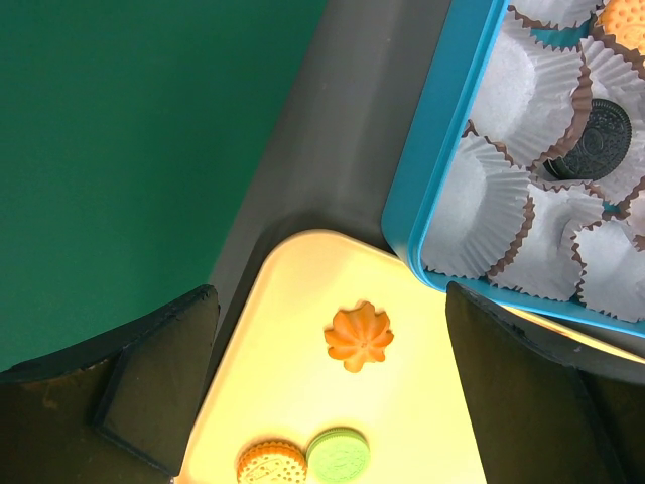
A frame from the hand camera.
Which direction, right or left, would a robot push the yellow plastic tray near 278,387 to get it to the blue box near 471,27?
Right.
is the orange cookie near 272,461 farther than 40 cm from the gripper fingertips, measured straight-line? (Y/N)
N.
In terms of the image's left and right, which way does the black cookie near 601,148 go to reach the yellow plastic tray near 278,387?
Left.
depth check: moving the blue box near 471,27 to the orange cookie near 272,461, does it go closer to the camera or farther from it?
Farther.
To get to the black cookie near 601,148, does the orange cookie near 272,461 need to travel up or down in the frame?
Up.
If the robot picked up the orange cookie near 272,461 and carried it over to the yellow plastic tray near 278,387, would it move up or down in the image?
Up.
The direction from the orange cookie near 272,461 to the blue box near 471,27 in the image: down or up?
Up.
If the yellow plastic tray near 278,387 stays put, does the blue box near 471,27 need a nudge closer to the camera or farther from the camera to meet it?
Farther.
